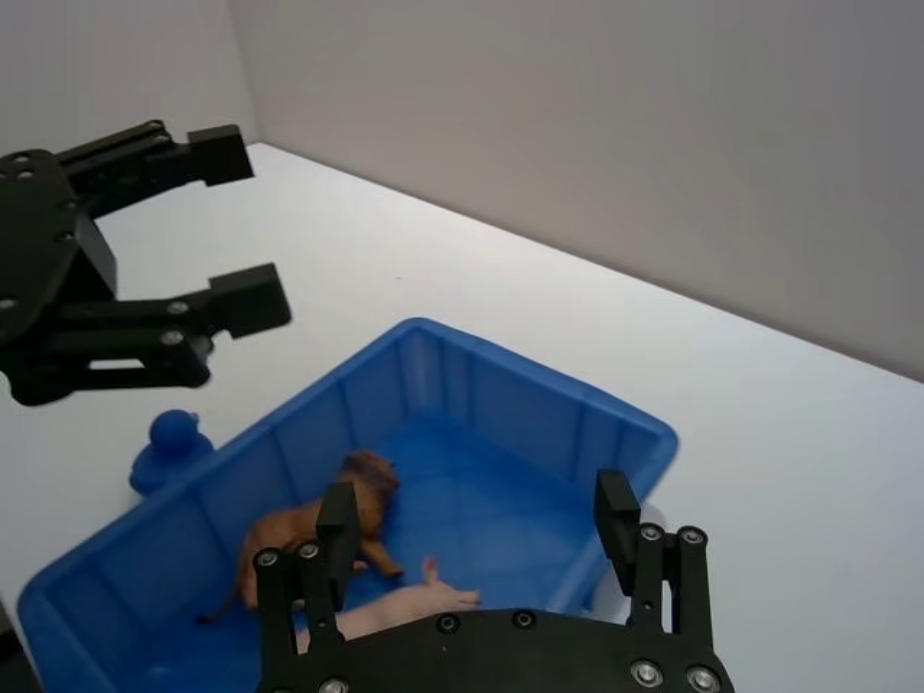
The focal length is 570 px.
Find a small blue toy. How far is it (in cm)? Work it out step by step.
Position in the image: (178, 443)
Edge pixels: (131, 471), (196, 425)
Apparent size = √((196 - 131)² + (471 - 425)²) = 80 px
True size ≈ 4.4 cm
Distance = focal length × true size / apparent size = 570 × 4.4 / 80 = 31.4 cm
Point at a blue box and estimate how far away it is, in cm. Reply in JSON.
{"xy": [495, 439], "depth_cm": 35.8}
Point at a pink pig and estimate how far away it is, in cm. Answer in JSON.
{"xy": [406, 605], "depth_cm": 25.5}
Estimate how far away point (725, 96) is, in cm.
40.0
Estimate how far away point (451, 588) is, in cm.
26.9
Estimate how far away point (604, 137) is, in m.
0.48
